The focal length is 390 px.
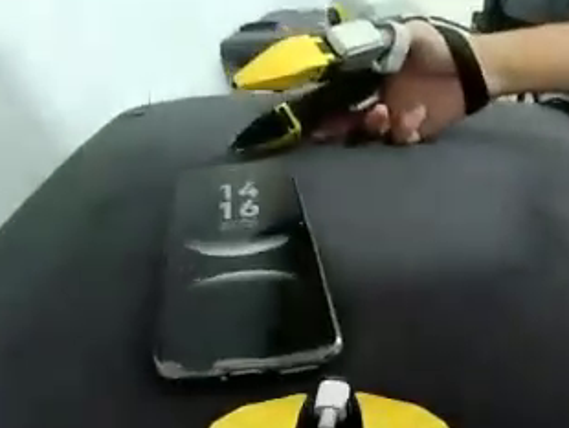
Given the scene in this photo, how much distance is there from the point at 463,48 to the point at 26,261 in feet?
1.11

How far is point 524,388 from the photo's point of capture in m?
0.12

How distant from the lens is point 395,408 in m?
0.09

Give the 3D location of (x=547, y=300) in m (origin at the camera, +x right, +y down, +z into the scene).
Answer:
(0.130, 0.043, 0.157)

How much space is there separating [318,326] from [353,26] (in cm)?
17.3

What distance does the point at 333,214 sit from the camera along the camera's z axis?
23.0cm

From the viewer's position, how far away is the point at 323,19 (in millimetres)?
1204

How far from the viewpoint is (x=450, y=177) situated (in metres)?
0.26

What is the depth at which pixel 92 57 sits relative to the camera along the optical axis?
368mm

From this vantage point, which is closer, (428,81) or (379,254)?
(379,254)

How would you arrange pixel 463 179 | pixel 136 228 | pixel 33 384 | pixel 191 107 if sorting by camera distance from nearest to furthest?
pixel 33 384 < pixel 136 228 < pixel 463 179 < pixel 191 107

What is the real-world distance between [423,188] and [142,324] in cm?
19.3

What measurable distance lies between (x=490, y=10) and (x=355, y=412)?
0.75m

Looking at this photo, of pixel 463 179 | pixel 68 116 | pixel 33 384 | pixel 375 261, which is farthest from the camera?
pixel 68 116

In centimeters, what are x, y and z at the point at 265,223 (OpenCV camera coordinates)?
(-1.1, 0.5, 21.2)

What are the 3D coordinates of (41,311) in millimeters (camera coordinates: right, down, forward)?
(-130, 50, 172)

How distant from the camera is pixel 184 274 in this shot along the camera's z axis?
183 millimetres

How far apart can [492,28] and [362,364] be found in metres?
0.70

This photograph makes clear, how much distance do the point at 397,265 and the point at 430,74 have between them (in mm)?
164

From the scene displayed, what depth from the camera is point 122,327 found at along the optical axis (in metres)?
0.16

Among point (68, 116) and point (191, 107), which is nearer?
point (68, 116)

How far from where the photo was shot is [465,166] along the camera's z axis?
10.81 inches

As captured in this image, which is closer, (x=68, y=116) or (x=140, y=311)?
(x=140, y=311)
